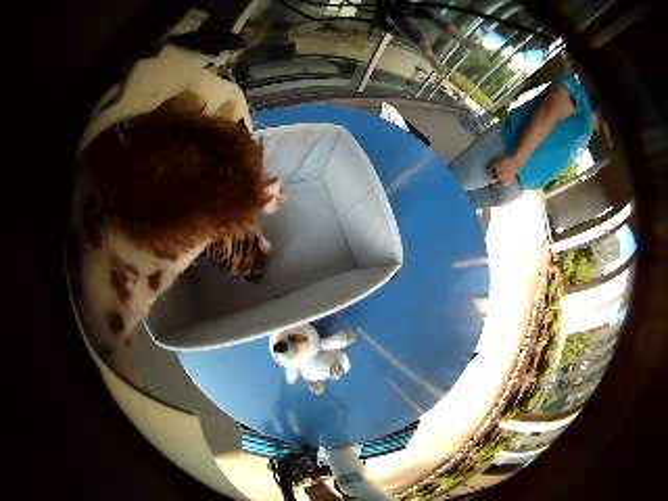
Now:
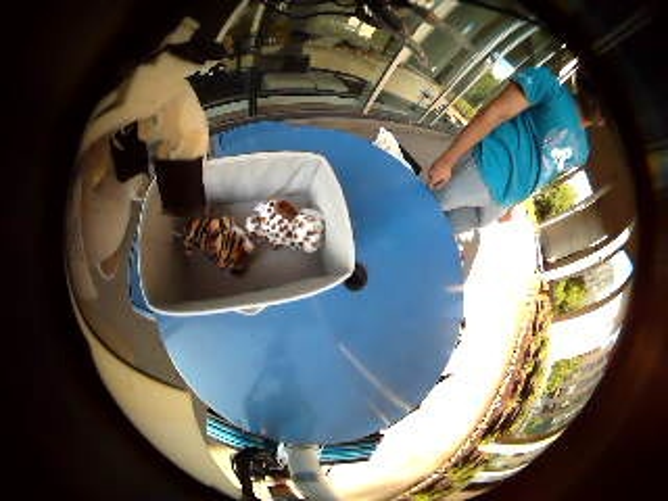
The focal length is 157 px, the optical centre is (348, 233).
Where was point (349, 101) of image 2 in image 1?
[342, 81]
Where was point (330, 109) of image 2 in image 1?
[324, 91]
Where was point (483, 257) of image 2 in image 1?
[494, 228]
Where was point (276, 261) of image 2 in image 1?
[297, 259]
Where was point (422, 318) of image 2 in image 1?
[452, 301]
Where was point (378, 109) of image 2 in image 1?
[374, 86]
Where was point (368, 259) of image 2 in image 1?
hidden
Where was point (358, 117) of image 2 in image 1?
[353, 97]
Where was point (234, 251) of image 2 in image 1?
[249, 254]
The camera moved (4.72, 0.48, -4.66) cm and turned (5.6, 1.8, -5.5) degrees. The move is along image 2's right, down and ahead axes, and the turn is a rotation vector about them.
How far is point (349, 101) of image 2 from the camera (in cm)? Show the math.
Same point in image 1: (342, 81)
Lens distortion: too large to triangulate
Estimated depth ≈ 148.0 cm
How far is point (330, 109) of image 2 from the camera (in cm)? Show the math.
Same point in image 1: (324, 91)
Lens distortion: too large to triangulate
Estimated depth ≈ 130.9 cm
